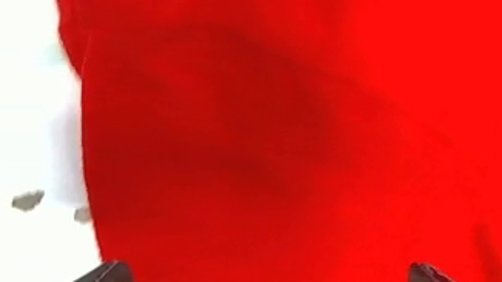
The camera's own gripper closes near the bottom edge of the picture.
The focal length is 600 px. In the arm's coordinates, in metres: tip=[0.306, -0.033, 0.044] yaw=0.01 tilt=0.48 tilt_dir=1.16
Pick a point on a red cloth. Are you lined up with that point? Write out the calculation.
Red cloth: at (467, 39)
Going straight down, the gripper lands at: (247, 211)
Gap right in the picture ≈ 0.065 m
Gap up in the picture ≈ 0.050 m
Picture right, in the arm's axes = (cos(yaw), sin(yaw)) = (cos(0.01), sin(0.01)) = (1.000, 0.010)
Picture up, in the arm's axes = (-sin(yaw), cos(yaw)) = (-0.010, 1.000)
Move = gap right · picture right + gap up · picture up = 0.065 · (1.000, 0.010) + 0.050 · (-0.010, 1.000) = (0.065, 0.051) m
Goal = tip + move = (0.306, -0.033) + (0.065, 0.051) = (0.371, 0.018) m
Distance to move = √(0.065² + 0.051²) = 0.083 m
Lined up (within 0.02 m)? 0.083 ≥ 0.02, so no
